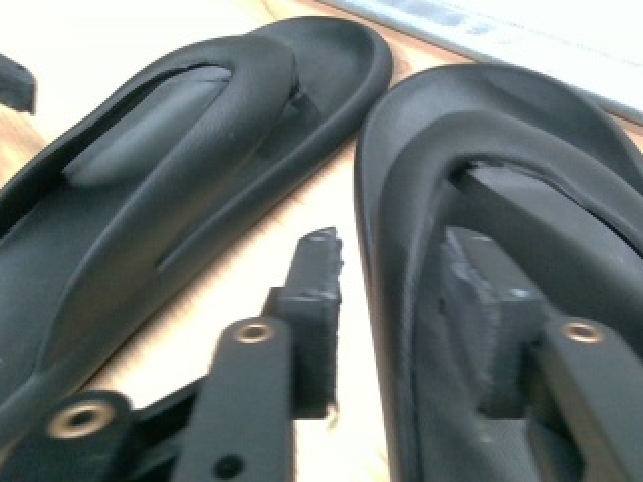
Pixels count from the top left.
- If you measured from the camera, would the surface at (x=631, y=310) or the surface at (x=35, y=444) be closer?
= surface at (x=35, y=444)
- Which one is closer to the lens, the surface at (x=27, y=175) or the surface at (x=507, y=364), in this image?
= surface at (x=507, y=364)
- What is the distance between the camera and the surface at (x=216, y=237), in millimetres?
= 192
